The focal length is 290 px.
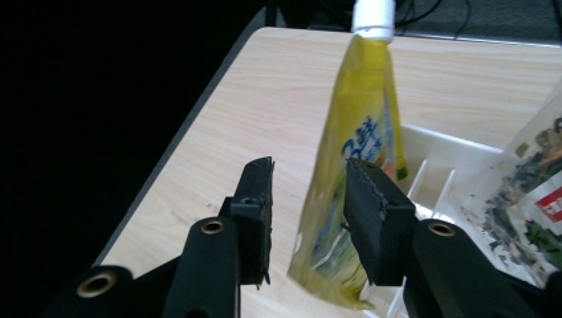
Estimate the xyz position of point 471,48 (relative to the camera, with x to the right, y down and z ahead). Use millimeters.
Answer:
(226, -132, 340)

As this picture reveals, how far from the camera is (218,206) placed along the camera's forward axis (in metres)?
0.38

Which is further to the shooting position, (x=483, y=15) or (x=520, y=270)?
(x=483, y=15)

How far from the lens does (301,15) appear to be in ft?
4.39

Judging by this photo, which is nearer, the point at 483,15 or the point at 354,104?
the point at 354,104

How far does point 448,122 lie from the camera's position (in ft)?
1.02

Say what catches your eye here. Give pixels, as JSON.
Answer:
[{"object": "yellow pouch", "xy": [330, 180]}]

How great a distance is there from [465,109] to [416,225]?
0.30 metres

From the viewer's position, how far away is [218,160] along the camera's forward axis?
0.41 metres

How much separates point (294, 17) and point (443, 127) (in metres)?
1.19

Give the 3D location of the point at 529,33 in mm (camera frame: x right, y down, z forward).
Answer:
(861, -434, 993)

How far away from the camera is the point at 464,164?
0.22m

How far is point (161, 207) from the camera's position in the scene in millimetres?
414

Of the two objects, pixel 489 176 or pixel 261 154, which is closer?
pixel 489 176

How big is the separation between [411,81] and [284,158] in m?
0.18

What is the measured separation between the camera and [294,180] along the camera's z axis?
0.35m

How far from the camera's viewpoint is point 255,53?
48.6 centimetres

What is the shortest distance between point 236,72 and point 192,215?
24.5 cm
